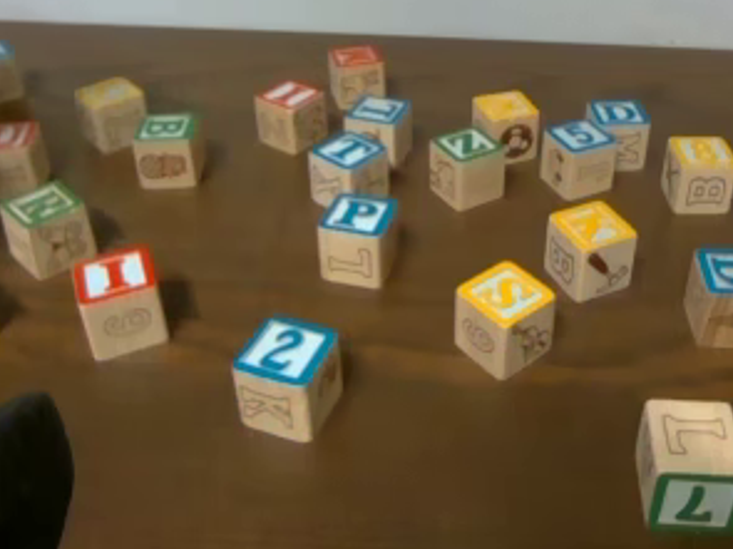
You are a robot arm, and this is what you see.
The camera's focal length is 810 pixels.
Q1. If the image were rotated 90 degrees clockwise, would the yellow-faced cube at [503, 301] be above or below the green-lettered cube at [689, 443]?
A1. Above

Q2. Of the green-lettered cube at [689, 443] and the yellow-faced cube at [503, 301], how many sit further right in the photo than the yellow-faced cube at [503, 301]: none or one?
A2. One

